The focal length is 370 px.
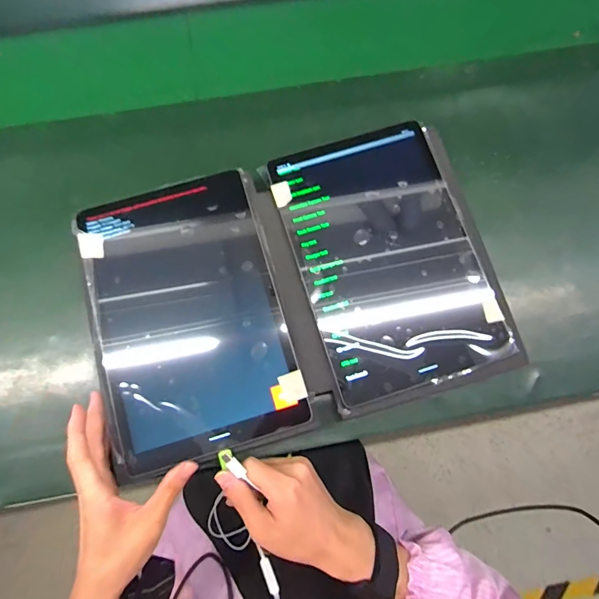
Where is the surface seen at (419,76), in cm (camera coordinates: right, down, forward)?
(13.8, -25.7, 43.1)

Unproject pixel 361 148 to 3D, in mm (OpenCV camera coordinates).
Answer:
(64, -155, 383)

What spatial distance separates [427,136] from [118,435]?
1.366 ft

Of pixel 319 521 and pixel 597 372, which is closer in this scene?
pixel 319 521

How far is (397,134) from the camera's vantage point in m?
0.385

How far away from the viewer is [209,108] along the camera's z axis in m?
0.420

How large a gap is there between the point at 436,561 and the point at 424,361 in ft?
0.615

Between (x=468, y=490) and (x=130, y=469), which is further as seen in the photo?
(x=468, y=490)

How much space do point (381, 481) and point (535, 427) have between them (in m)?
0.750

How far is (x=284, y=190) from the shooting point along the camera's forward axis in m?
0.372

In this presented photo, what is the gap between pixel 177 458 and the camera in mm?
323

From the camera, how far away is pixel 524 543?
3.177ft

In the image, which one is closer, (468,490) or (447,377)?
(447,377)

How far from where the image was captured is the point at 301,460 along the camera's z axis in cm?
34.1

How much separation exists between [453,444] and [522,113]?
892 mm

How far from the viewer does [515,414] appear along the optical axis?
1.092 metres

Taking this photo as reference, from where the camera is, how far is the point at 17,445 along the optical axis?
357 millimetres

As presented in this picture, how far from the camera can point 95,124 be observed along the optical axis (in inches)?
16.56

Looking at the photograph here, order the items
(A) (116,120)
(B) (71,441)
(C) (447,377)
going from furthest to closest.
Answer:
(A) (116,120), (C) (447,377), (B) (71,441)

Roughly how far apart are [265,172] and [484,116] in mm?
264

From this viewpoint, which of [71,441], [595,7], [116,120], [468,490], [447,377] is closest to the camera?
[71,441]

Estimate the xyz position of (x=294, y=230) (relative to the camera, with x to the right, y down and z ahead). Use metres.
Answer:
(-0.005, -0.068, 0.364)

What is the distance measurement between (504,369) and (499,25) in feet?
1.419
